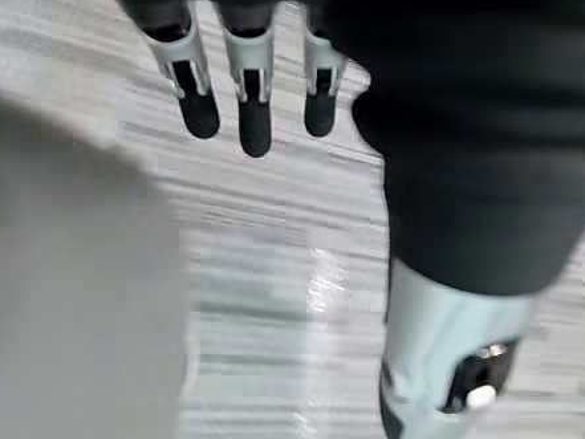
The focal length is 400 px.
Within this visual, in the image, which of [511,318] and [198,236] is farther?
[198,236]

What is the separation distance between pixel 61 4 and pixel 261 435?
65.9cm

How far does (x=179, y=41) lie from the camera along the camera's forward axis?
0.14 m

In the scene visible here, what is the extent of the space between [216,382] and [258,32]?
517mm

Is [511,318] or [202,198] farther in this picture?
[202,198]

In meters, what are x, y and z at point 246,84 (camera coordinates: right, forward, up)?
(-0.019, 0.168, 0.057)

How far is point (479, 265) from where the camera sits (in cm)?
6.4

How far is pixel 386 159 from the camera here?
2.64 inches

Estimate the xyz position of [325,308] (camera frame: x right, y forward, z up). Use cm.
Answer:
(5.3, 63.4, -14.0)

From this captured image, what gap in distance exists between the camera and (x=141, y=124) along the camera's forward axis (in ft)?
1.84

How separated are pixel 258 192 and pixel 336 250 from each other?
0.16 m

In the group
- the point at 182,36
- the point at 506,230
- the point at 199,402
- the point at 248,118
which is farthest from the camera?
the point at 199,402

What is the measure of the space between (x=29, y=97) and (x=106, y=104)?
0.09 metres

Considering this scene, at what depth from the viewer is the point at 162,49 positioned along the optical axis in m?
0.14

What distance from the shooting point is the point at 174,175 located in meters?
0.57

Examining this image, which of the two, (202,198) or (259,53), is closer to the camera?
(259,53)

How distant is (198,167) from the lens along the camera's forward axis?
0.58 m

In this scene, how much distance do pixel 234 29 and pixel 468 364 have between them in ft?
0.43

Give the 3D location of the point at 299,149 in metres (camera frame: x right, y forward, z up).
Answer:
(0.011, 0.650, 0.115)

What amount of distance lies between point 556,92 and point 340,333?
0.62 meters

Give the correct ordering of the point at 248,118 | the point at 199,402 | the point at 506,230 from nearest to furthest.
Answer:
1. the point at 506,230
2. the point at 248,118
3. the point at 199,402

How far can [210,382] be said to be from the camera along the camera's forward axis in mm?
559

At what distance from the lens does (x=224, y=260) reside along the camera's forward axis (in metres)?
0.58
